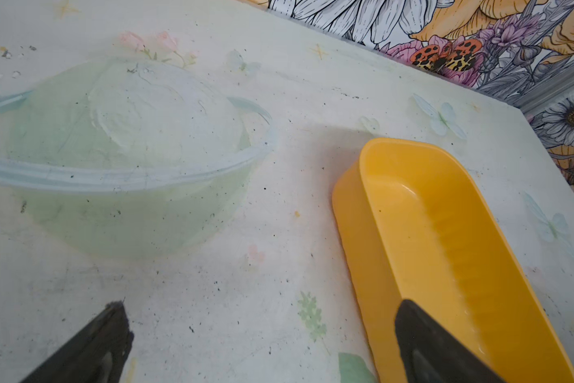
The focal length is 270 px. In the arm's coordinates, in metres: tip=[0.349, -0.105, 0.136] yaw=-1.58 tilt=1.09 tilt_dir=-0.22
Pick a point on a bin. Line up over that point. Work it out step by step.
Bin: at (360, 249)
Spot straight below the gripper: (193, 341)
Error right in the picture ≈ 0.135 m
Error up in the picture ≈ 0.066 m
Picture right, in the arm's axes = (cos(yaw), sin(yaw)) = (cos(-1.58), sin(-1.58)) = (-0.009, -1.000)
Picture up, in the arm's axes = (-sin(yaw), cos(yaw)) = (1.000, -0.009)
Move = error right * picture right + error up * picture up = 0.135 * (-0.009, -1.000) + 0.066 * (1.000, -0.009) = (0.065, -0.136) m
Target = tip + move = (0.349, -0.105) + (0.065, -0.136) = (0.414, -0.241) m
Length of the move = sqrt(0.065^2 + (-0.136)^2) = 0.151 m
Lined up already (within 0.02 m)? 0.151 >= 0.02, so no
